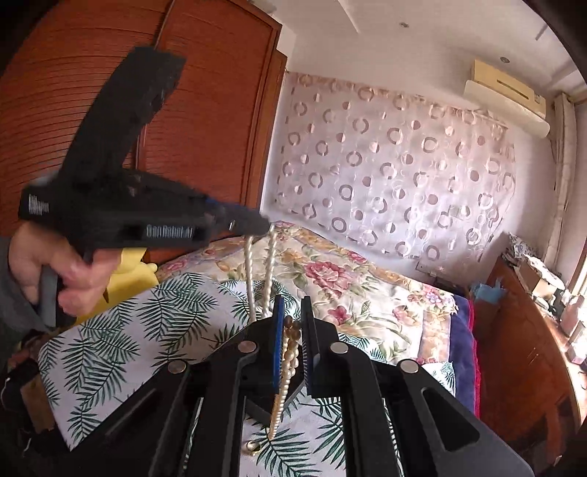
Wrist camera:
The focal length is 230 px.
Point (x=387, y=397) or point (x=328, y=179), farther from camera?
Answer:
Point (x=328, y=179), by depth.
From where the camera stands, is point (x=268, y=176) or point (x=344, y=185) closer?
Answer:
I'd say point (x=344, y=185).
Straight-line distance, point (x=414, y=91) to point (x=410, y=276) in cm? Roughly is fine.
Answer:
Just about 173 cm.
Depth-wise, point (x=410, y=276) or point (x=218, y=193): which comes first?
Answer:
Point (x=218, y=193) is closer.
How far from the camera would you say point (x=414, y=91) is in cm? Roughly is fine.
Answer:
Roughly 140 cm.
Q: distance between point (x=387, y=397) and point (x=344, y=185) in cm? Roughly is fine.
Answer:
Straight line: 211 cm.
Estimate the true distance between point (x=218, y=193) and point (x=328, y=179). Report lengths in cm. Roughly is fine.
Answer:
~121 cm
